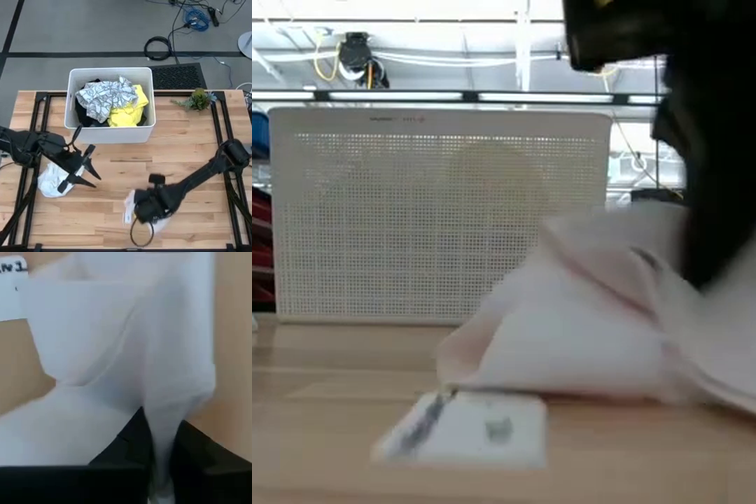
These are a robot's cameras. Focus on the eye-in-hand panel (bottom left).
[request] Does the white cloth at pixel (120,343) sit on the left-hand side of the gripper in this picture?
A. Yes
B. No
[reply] A.
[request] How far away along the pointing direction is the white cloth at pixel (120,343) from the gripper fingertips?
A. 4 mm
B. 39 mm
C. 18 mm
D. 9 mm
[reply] B.
